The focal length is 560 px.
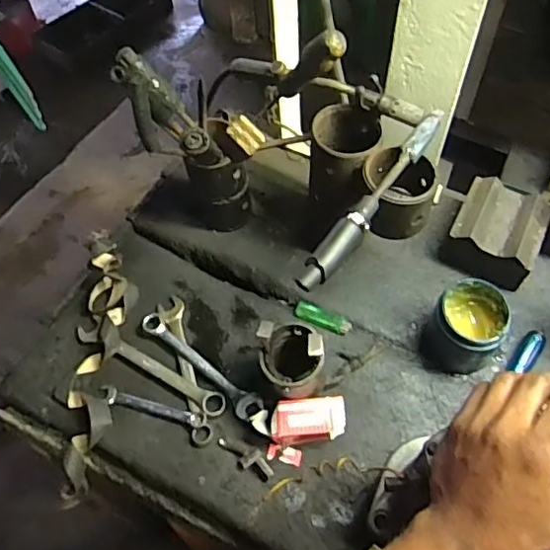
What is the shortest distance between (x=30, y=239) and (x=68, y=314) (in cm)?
128.9

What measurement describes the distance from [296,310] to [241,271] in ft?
0.365

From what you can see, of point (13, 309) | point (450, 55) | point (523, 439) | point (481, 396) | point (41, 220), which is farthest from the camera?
point (41, 220)

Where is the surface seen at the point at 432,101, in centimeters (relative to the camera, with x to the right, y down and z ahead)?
(27.5, -30.4, 92.6)

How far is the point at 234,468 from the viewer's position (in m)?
0.720

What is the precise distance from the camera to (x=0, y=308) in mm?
1835

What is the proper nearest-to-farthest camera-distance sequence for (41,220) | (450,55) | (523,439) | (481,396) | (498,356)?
(523,439)
(481,396)
(498,356)
(450,55)
(41,220)

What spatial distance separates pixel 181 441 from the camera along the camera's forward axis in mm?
740

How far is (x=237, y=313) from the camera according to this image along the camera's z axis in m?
0.822

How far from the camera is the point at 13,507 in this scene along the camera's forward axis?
5.091ft

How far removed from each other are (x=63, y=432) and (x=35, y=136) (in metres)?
2.209

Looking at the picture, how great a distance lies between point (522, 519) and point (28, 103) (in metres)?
2.632

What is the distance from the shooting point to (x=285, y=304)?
834 millimetres

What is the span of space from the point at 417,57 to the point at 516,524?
0.727m

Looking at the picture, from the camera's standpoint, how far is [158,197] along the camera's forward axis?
901 millimetres

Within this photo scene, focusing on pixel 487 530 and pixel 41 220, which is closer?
pixel 487 530

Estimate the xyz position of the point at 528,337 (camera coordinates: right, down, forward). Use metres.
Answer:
(0.353, 0.086, 0.763)

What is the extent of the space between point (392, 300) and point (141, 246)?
38.8 centimetres

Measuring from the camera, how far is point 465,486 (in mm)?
387

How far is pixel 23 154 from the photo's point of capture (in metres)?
2.577

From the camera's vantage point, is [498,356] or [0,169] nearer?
[498,356]

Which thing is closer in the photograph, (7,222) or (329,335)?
(329,335)

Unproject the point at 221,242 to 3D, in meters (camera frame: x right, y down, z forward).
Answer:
(-0.080, -0.053, 0.877)
